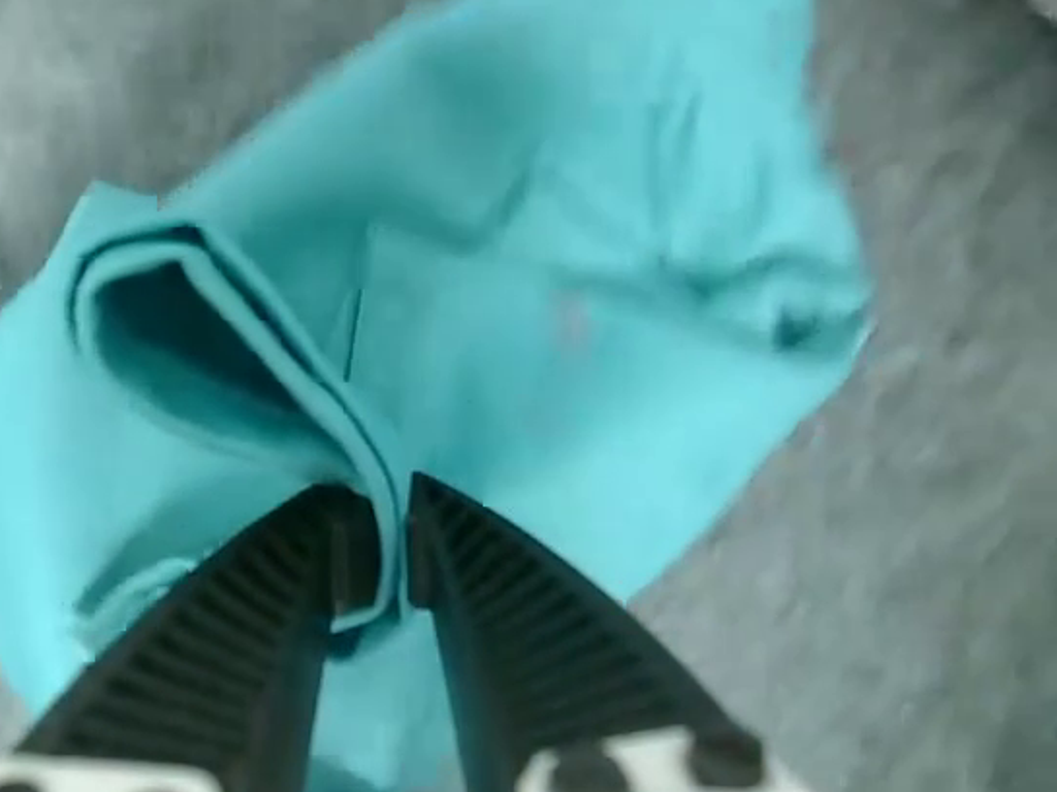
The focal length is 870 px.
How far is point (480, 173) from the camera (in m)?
0.171
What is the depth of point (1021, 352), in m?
0.198
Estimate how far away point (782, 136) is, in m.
0.167
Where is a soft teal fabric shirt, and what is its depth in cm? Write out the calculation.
Position in the image: (592, 255)
Opposite edges: (250, 136), (660, 573)
Apparent span = √((660 − 250)² + (573 − 136)²) = 599 px
Real span ≈ 12.0 cm
Depth = focal length × real span / apparent span = 870 × 12.0 / 599 = 17.4 cm
